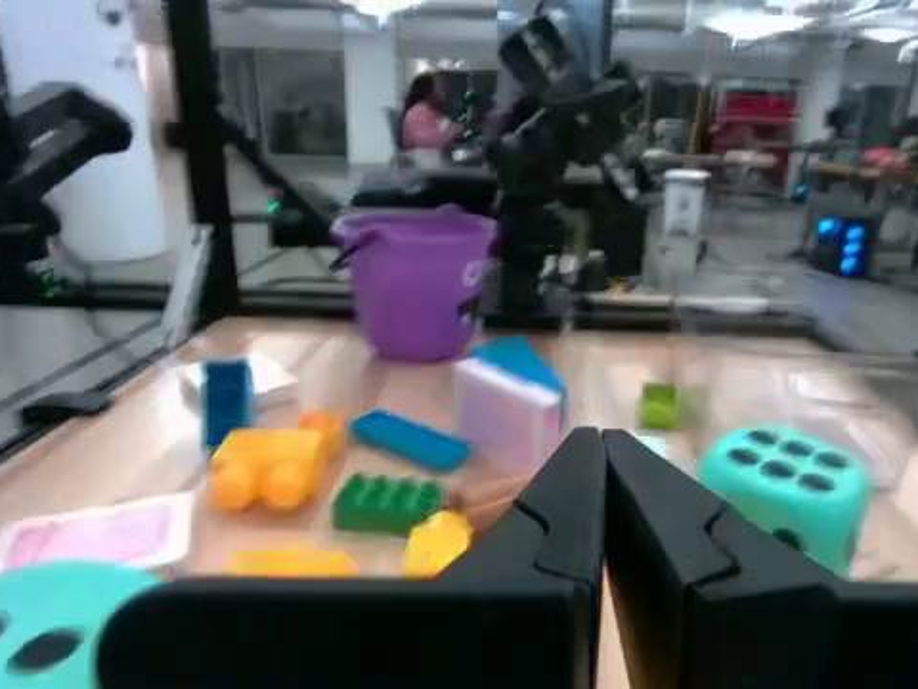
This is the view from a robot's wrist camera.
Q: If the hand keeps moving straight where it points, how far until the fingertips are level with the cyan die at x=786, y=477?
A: 185 millimetres
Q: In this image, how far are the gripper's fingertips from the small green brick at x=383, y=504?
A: 299 millimetres
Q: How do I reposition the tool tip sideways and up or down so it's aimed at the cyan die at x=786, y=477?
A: right 116 millimetres, down 121 millimetres
